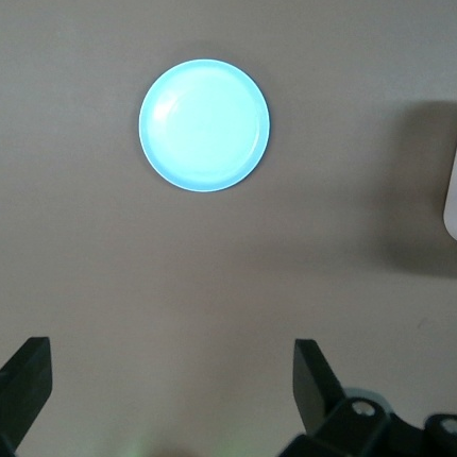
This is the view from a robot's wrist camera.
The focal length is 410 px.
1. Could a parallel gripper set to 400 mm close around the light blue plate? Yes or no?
Yes
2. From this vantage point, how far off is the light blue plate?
That's 595 mm.
